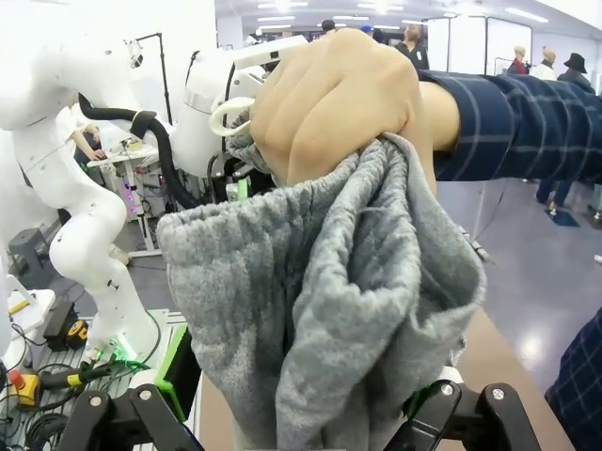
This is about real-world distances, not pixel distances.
The distance from point x=160, y=70 to point x=91, y=408 is 2.55 m.
Point x=209, y=40 sits 3.31 m from the camera.
Out of point x=83, y=431 and point x=400, y=17, the one further from the camera is point x=400, y=17.
From where the picture was taken, point x=560, y=332 is about 1.57 m away.
